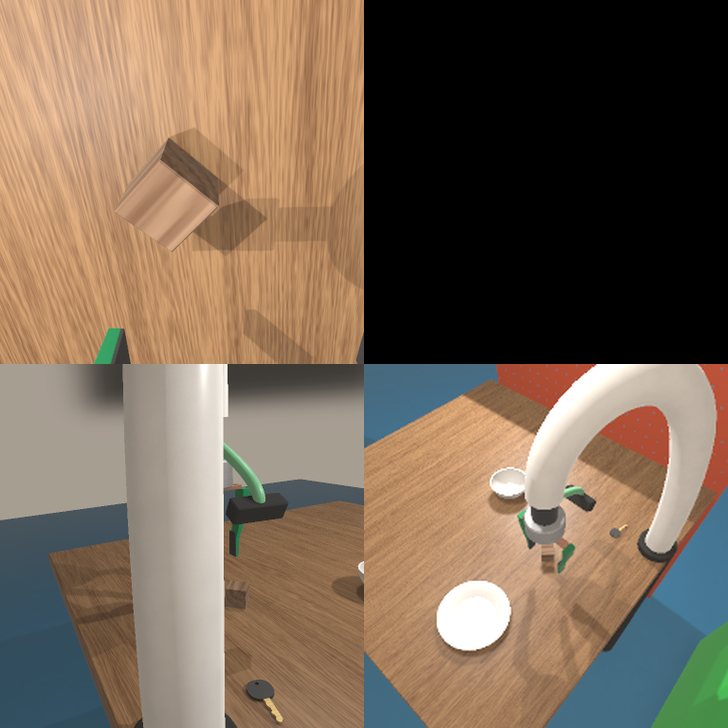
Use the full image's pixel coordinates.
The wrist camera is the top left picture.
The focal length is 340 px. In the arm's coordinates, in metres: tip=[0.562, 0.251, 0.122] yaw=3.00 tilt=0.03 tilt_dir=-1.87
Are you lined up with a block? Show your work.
Block: pixel (169, 196)
Going straight down, the gripper lands at: (233, 242)
Offset right in the picture ≈ -0.026 m
Offset up in the picture ≈ 0.041 m
Picture right, in the arm's axes = (cos(yaw), sin(yaw)) = (cos(3.00), sin(3.00)) = (-0.990, 0.141)
Picture up, in the arm's axes = (-sin(yaw), cos(yaw)) = (-0.141, -0.990)
Move = offset right × picture right + offset up × picture up = -0.026 × (-0.990, 0.141) + 0.041 × (-0.141, -0.990) = (0.020, -0.044) m
New position = tip + move = (0.562, 0.251) + (0.020, -0.044) = (0.582, 0.207) m
Distance to move = √(0.020² + (-0.044)²) = 0.048 m
Lined up (within 0.02 m)? 0.048 ≥ 0.02, so no
